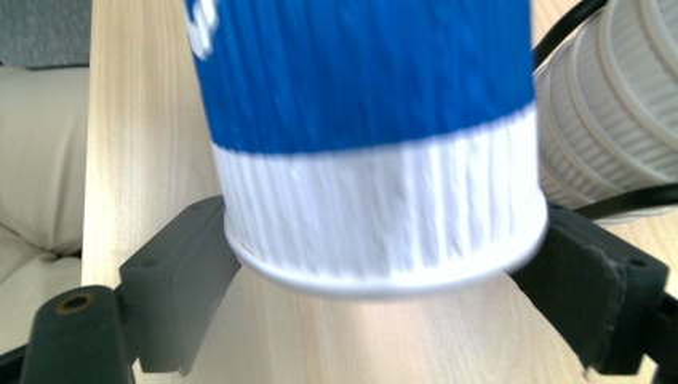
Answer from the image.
Question: Tell me how far it is between point 504,352 and point 165,74. (in inches) Answer in a sentence.
Answer: Measured point to point, point 504,352 and point 165,74 are 11.5 inches apart.

Question: What's the camera depth reading for point 165,74? (in inches) Answer in a sentence.
Answer: Relative to the camera, point 165,74 sits at a depth of 9.9 inches.

Question: How much distance lies between point 131,39 and point 258,357, point to point? (in inches) Answer in a sentence.
Answer: Measured point to point, point 131,39 and point 258,357 are 9.7 inches apart.

Question: Give the depth of point 402,336 relative to the camera. (in inches) Answer in a sentence.
Answer: Point 402,336 sits 8.1 inches from the camera.

Question: Compute the depth of point 504,352 in camera coordinates. (in inches) Answer in a sentence.
Answer: Point 504,352 has a depth from the camera of 8.1 inches.

Question: Find the distance between point 258,357 and the camera. (in inches) Answer in a sentence.
Answer: Relative to the camera, point 258,357 sits at a depth of 7.9 inches.

